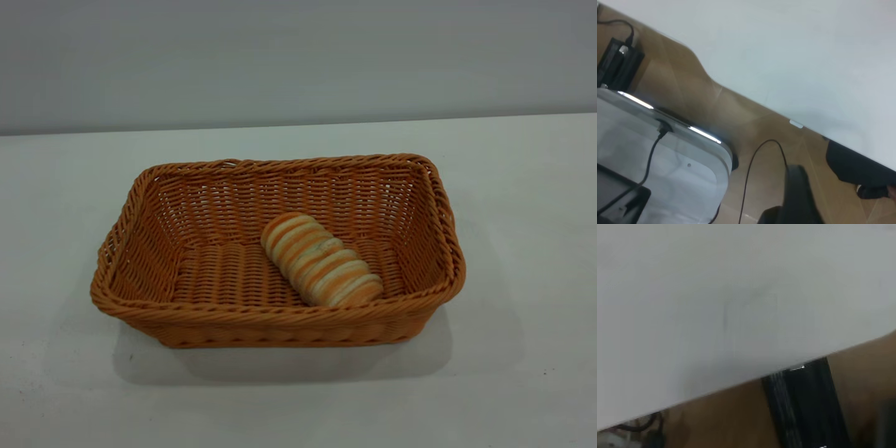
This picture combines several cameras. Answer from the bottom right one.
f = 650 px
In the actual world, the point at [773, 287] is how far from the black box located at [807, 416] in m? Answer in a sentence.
As the crow flies, the point at [773, 287] to the black box located at [807, 416] is 0.677 meters.

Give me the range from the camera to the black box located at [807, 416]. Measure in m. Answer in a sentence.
From the viewpoint of this photo, the black box located at [807, 416] is 1.038 meters away.

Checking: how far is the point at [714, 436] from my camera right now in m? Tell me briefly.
The point at [714, 436] sits 1.052 meters from the camera.

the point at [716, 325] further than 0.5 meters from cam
No

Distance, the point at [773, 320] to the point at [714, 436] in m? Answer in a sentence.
The 3D distance between the point at [773, 320] and the point at [714, 436] comes to 0.692 meters.

